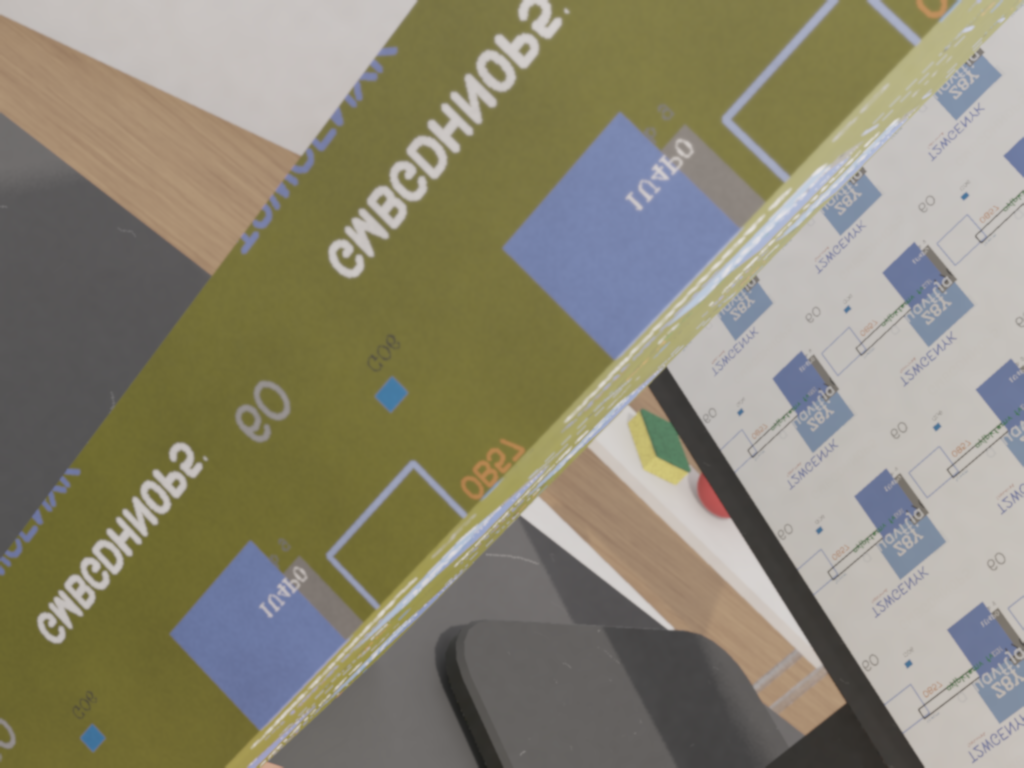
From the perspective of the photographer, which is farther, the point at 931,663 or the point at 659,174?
the point at 931,663

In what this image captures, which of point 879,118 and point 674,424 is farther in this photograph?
point 674,424

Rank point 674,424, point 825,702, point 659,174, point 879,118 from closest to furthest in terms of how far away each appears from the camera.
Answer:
point 659,174 → point 879,118 → point 674,424 → point 825,702

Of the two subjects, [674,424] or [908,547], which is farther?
[674,424]

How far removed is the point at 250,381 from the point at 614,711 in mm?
326

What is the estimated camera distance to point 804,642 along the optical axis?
184.6 cm

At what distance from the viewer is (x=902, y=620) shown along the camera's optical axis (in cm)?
45.7

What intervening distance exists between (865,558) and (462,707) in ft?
0.466

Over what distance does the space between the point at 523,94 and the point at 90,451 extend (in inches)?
3.84

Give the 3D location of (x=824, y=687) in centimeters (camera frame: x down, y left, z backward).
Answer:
(58.8, -60.5, -275.6)

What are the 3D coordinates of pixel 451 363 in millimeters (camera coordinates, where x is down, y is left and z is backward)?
(-3, 9, -207)

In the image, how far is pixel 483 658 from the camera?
1.594 feet

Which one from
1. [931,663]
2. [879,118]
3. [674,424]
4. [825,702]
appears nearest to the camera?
[879,118]

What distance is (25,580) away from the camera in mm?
249

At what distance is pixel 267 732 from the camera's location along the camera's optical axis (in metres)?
0.263

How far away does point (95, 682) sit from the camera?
9.78 inches

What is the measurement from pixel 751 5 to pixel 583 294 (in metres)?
0.044

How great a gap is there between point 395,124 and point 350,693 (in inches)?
11.18

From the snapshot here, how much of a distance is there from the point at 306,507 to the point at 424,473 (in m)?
0.022

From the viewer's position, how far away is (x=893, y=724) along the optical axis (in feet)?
1.490

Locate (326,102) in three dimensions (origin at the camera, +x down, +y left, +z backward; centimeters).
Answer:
(-56.2, 37.0, -283.9)

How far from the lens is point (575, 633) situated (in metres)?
0.533

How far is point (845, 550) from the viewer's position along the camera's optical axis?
475 mm
